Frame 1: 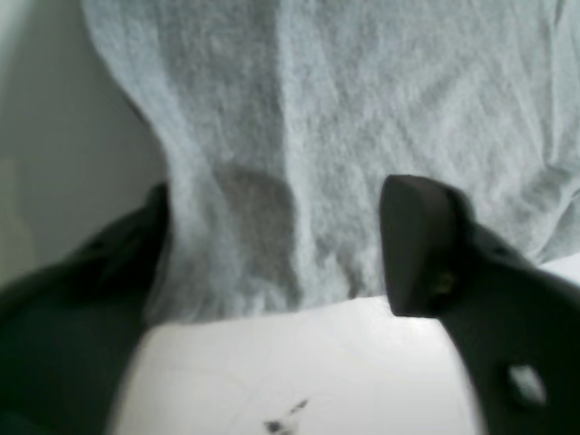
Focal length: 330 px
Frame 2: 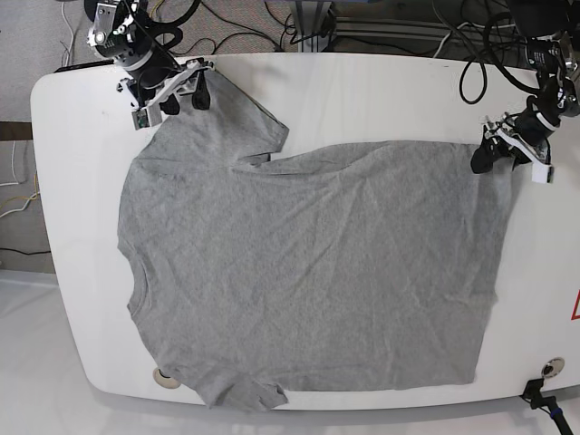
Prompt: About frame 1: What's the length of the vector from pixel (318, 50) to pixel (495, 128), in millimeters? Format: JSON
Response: {"value_mm": 131}

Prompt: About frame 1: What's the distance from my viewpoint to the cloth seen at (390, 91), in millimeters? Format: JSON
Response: {"value_mm": 173}

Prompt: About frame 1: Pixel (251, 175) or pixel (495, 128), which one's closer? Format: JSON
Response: {"value": "pixel (251, 175)"}

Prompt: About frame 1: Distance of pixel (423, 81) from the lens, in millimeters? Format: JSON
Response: {"value_mm": 184}

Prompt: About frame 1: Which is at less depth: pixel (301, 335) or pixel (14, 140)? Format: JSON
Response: {"value": "pixel (14, 140)"}

